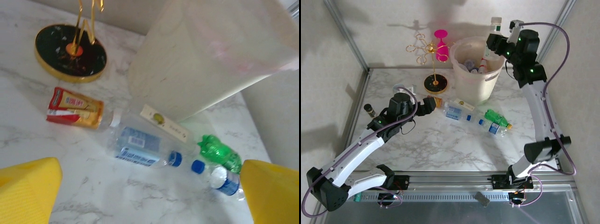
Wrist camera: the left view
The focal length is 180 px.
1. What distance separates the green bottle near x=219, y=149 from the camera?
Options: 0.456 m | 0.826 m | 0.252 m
0.456 m
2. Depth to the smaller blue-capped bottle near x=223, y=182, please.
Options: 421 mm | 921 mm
421 mm
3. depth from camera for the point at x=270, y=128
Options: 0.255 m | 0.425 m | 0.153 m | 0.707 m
0.707 m
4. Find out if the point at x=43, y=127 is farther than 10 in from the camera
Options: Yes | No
Yes
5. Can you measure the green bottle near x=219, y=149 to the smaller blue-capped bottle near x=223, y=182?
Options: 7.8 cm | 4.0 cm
7.8 cm
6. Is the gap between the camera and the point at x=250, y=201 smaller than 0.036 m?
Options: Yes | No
No
